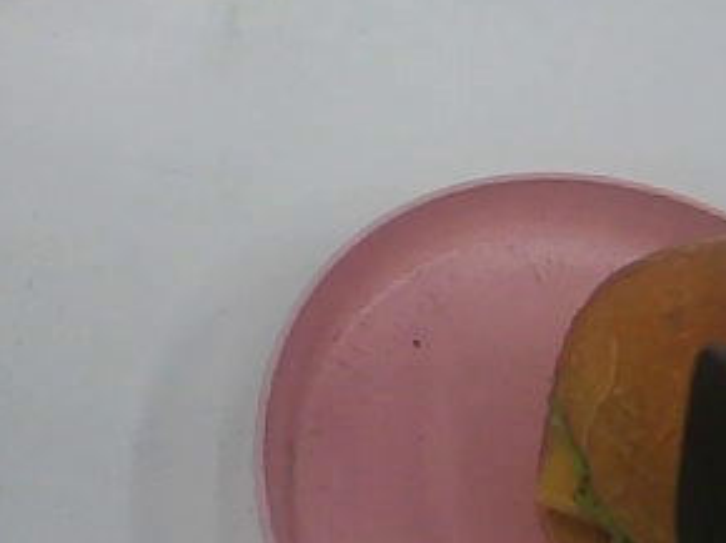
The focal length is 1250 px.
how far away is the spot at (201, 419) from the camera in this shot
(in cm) 39.7
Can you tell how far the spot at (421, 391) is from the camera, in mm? 394
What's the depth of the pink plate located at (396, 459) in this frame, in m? 0.380
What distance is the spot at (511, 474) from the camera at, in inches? 15.0
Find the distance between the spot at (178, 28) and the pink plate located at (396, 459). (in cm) 21.6
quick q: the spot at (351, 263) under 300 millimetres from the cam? no
